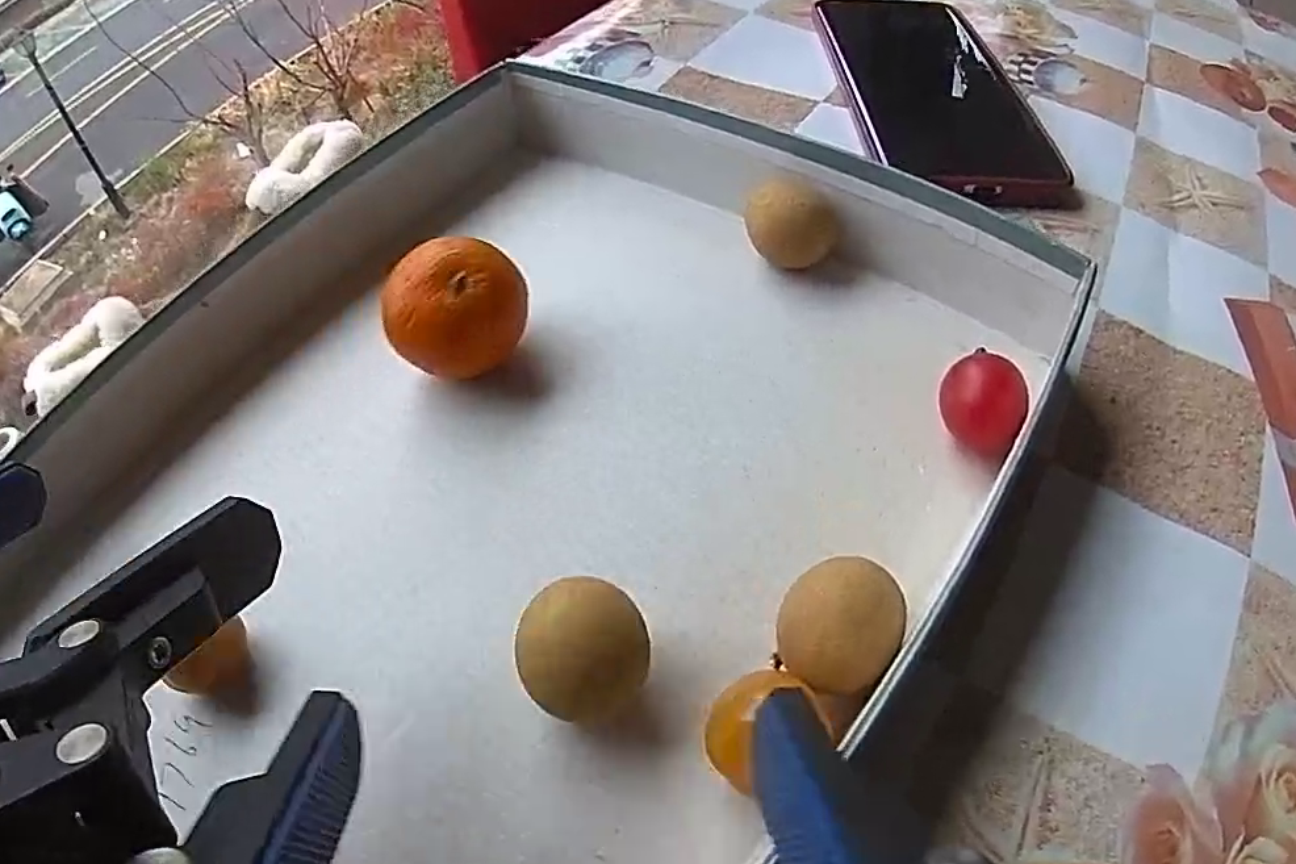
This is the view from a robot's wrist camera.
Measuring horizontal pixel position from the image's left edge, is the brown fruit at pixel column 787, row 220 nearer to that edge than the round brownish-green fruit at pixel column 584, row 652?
no
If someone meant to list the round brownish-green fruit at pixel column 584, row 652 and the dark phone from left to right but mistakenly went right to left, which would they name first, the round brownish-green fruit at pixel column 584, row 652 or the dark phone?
the dark phone
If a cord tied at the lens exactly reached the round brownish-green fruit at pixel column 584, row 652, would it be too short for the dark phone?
yes
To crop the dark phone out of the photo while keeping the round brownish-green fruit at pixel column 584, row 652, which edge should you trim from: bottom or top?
top
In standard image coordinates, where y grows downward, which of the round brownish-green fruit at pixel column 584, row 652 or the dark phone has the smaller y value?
the dark phone
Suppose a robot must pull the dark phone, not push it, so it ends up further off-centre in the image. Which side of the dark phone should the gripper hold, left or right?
right
